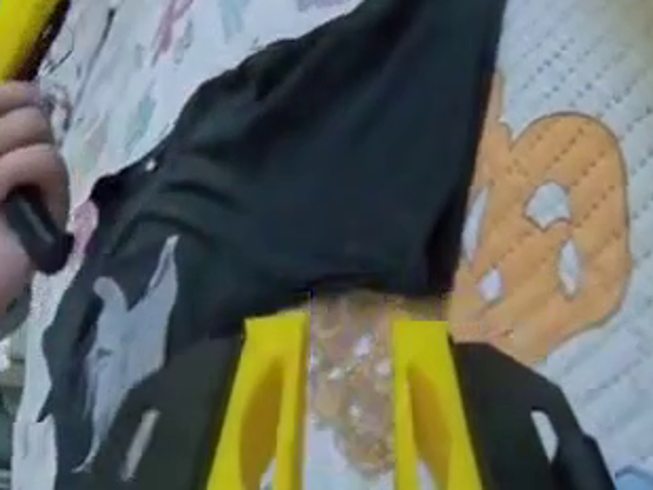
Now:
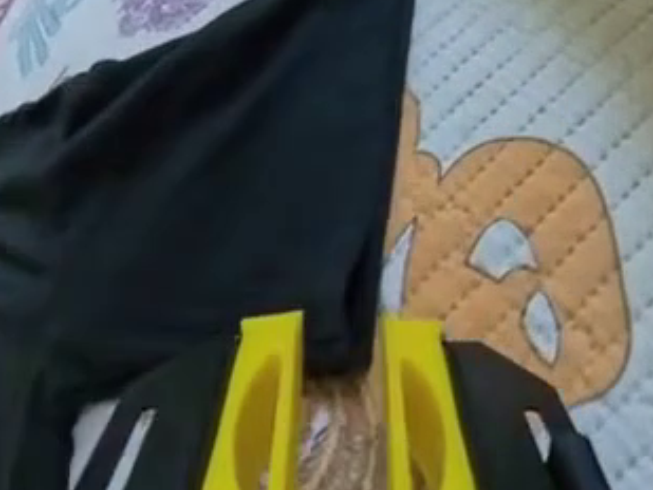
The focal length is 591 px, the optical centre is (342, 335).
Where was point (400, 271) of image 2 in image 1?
[478, 220]
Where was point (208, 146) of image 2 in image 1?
[357, 114]
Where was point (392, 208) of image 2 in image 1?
[475, 169]
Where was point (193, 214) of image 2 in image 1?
[344, 170]
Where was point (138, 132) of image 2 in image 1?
[307, 100]
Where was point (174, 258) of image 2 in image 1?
[331, 204]
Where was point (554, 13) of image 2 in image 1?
out of view
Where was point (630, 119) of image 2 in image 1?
out of view
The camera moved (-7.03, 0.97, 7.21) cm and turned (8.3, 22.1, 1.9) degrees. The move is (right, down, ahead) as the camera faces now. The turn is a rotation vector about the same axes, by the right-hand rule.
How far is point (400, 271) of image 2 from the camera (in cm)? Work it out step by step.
Same point in image 1: (478, 220)
Lens distortion: small
Without the rotation = (478, 220) rotated by (-8.3, -22.1, -1.9) degrees = (244, 308)
Shift in x = 244 - 400 = -156 px
Pixels from centre = 244 - 342 = -98 px
Depth = (focal length * move right - pixels from centre * move ahead) / shift = (591 * (-7.03) - (-98) * 7.21) / (-156) = (-4154.73 - (-706.58)) / (-156) = -3448.15 / (-156) = 22.1 cm
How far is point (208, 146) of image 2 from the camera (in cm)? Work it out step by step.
Same point in image 1: (357, 114)
Lens distortion: too large to triangulate
Depth by eye ≈ 30.0 cm
